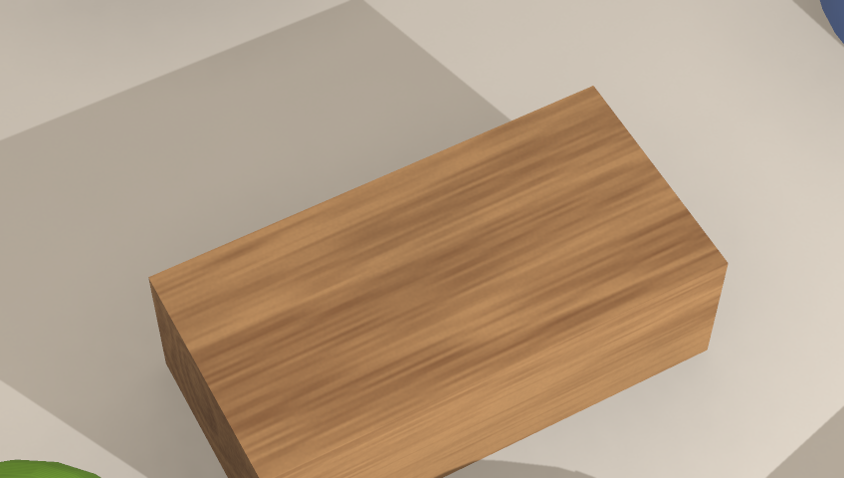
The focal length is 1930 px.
### distance camera the block at (443, 305)
(Unit: cm) Round it.
38 cm.

### For this image, determine the depth of pixel (825, 182). (Unit: cm) Round it.
44 cm.

### Which is nearest the camera out of pixel (632, 238) and pixel (94, 4)?
Pixel (632, 238).

